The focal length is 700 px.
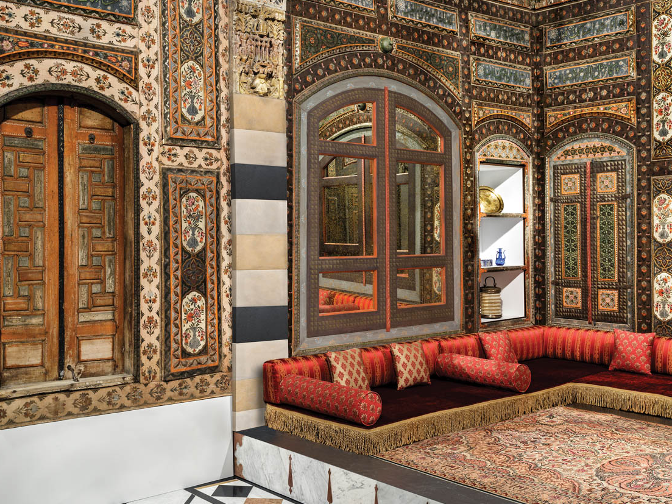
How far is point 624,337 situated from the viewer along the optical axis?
6.79 m

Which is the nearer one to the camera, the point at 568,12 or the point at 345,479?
the point at 345,479

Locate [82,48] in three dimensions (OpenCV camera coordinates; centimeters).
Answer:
(-170, -136, 461)

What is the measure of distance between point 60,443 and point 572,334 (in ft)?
16.8

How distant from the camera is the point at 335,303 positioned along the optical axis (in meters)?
6.14

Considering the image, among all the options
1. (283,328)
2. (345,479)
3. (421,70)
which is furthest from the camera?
(421,70)

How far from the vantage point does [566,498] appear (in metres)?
3.98

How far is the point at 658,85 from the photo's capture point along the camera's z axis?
6.84 m

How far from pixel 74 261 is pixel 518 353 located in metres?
4.52

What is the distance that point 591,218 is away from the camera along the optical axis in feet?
24.3

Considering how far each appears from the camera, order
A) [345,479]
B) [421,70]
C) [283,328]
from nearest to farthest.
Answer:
[345,479] → [283,328] → [421,70]

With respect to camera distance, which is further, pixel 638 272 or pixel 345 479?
pixel 638 272

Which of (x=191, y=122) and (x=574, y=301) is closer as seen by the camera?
(x=191, y=122)

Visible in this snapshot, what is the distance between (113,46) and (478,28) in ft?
13.1

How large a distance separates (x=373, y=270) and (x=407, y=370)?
0.94 m

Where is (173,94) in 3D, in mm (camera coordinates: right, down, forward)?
(-1189, -1148, 5051)

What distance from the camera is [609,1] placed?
7170 millimetres

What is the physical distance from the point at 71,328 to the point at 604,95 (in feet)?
18.5

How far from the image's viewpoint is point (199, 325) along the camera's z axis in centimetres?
523

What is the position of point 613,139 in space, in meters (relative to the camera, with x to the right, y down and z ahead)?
(2.83, -1.15, 7.20)

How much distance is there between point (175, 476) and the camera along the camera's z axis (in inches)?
199

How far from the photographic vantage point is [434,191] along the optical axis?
6935 mm

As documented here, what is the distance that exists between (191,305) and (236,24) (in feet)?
7.15
